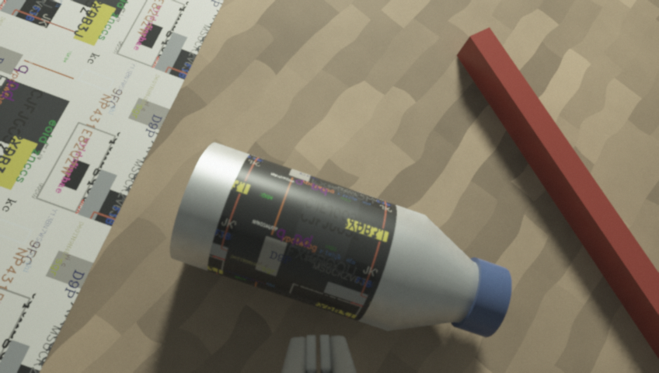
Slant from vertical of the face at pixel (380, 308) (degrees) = 37
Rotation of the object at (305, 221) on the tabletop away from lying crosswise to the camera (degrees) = 17
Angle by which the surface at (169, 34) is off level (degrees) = 0
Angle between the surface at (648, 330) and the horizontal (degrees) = 90
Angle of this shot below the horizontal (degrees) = 71
